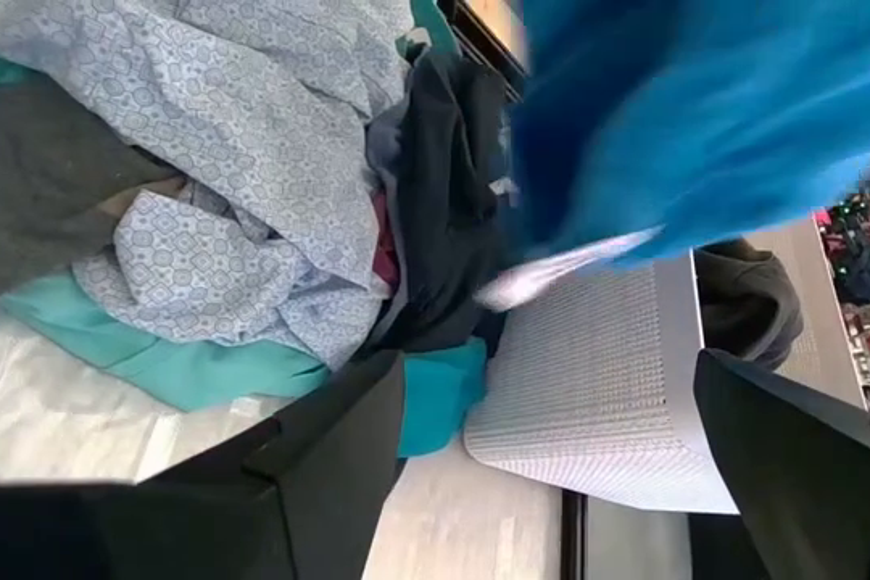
The gripper's remaining advance to be level with the dark grey cloth at (58, 161) is 110 millimeters.
From the hand camera's perspective, the dark grey cloth at (58, 161) is offset from the gripper centerline by 32 millimeters up.
Laterally, the dark grey cloth at (58, 161) lies away from the gripper tips by 185 millimeters left.
